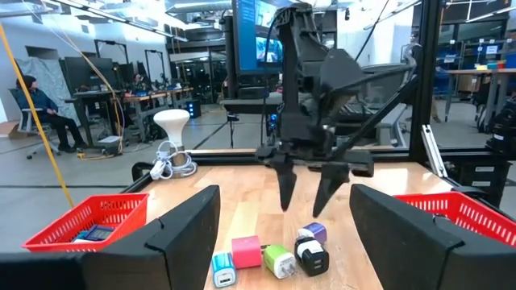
Operator: Based on this wrist cam shot, is the pink charger near (246, 246) left of where the TCP is now?
Robot: Yes
Operator: Ignoring left-right and up-down, how far ahead of the fingers along the tool axis is the pink charger near (246, 246) (centimetres)? Round it. Say it as you would aloud.
Robot: Twenty centimetres
